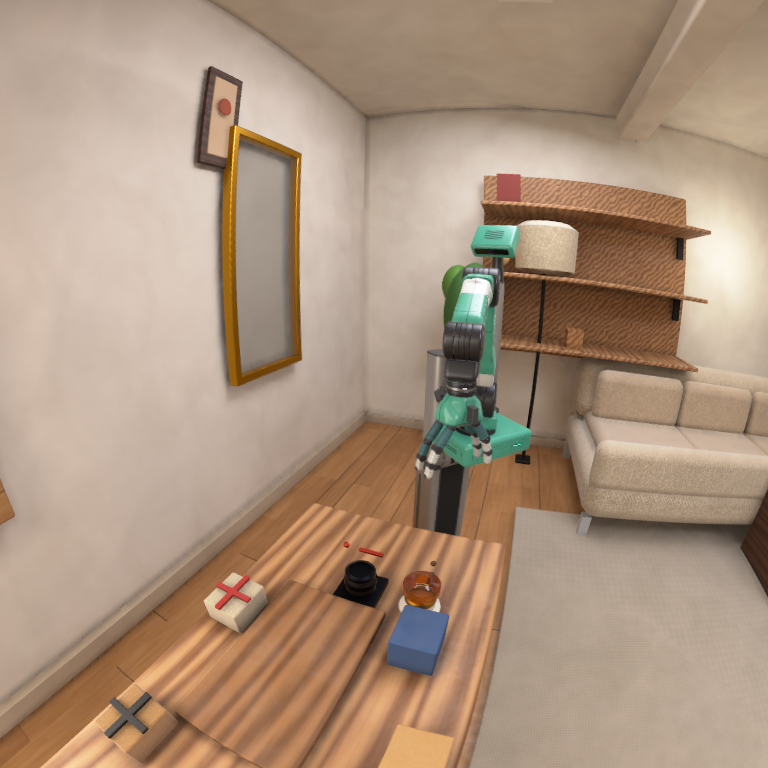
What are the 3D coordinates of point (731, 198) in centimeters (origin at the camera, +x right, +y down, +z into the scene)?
(302.2, -161.3, 187.9)

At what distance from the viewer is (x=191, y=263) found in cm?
148.2

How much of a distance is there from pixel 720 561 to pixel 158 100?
3781 millimetres

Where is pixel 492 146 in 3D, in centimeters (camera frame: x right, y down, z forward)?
(91.8, -201.0, 257.8)

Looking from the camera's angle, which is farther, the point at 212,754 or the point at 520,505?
the point at 520,505

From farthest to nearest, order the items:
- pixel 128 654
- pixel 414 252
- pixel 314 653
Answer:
pixel 414 252
pixel 128 654
pixel 314 653

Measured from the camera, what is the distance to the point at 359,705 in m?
0.474

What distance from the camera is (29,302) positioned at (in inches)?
31.16

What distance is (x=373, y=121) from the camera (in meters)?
2.841

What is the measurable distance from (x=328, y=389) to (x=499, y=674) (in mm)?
2340

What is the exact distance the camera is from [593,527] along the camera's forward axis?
1917 mm

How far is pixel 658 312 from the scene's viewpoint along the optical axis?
2.366m

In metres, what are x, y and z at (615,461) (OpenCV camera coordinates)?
(1.218, 0.408, 1.646)

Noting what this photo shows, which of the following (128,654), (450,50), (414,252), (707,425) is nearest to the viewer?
(128,654)

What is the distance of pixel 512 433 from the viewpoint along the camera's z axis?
114.7 cm

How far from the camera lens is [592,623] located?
1.243 metres

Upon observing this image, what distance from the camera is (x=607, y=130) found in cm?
217.2

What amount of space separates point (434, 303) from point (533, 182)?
53.40 inches

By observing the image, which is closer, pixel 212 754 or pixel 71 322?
pixel 212 754

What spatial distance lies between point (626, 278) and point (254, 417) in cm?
290.1

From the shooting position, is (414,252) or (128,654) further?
(414,252)

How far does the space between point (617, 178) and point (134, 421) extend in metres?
3.636

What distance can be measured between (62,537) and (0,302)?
0.875m
